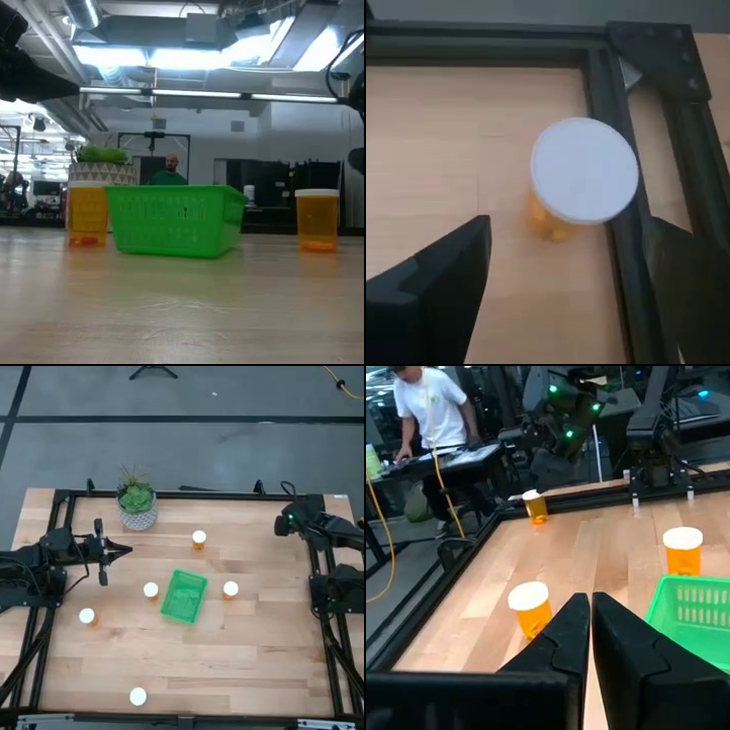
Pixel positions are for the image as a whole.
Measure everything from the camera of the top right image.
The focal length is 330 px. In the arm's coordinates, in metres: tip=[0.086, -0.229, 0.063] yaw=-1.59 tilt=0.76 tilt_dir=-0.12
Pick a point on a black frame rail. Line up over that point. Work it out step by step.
Black frame rail: at (631, 246)
Where the gripper would land: (540, 268)
Offset right in the image ~ 0.048 m
Offset up in the image ~ 0.011 m
Image right, in the arm's axes = (cos(yaw), sin(yaw)) = (cos(-1.59), sin(-1.59)) = (-0.019, -1.000)
Image up, in the arm's axes = (-sin(yaw), cos(yaw)) = (1.000, -0.019)
Move = offset right * image right + offset up * image up = 0.048 * (-0.019, -1.000) + 0.011 * (1.000, -0.019) = (0.010, -0.048) m
Goal = tip + move = (0.086, -0.229) + (0.010, -0.048) = (0.096, -0.277) m
Distance to move = sqrt(0.010**2 + (-0.048)**2) = 0.049 m
Lined up to begin with (within 0.02 m)? 0.049 >= 0.02, so no
